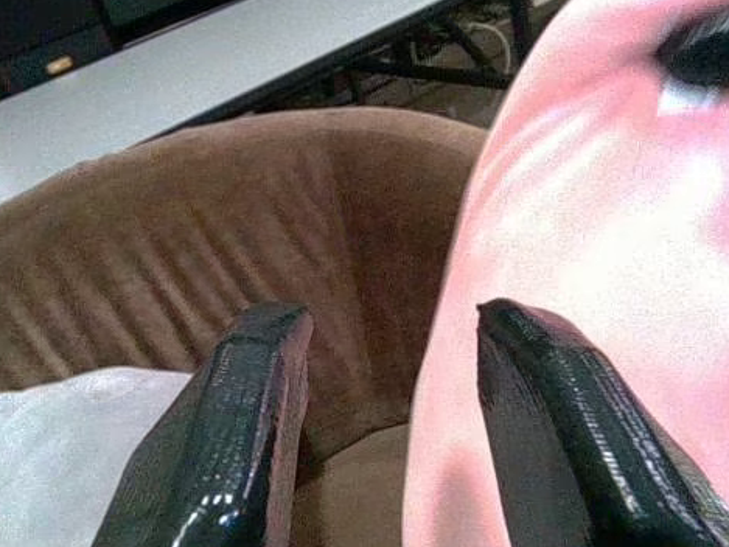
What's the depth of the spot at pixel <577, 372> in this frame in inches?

Approximately 3.0 inches

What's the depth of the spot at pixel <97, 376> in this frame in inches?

Approximately 20.5 inches

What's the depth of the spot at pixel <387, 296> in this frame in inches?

Approximately 25.9 inches

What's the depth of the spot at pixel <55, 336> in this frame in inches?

Approximately 22.6 inches

